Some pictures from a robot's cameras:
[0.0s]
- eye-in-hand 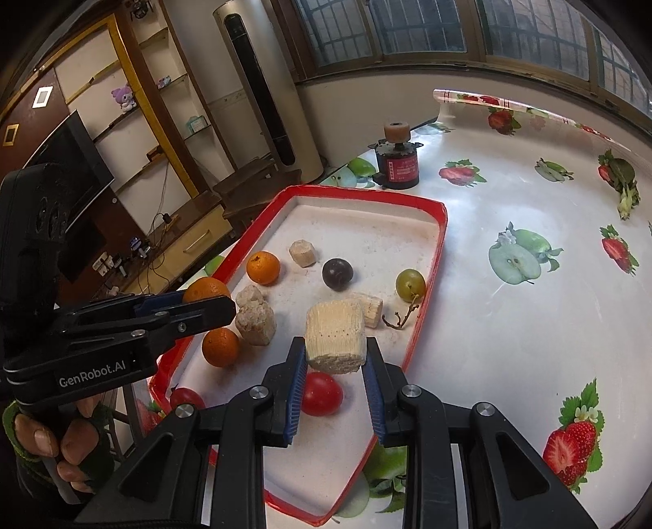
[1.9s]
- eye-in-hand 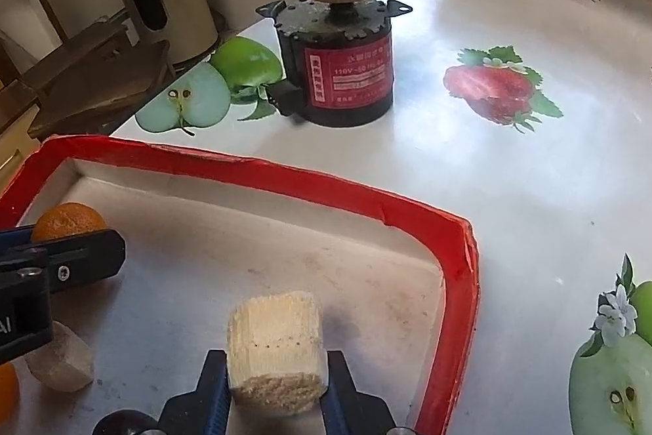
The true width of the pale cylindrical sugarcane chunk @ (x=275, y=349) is 2.8cm.
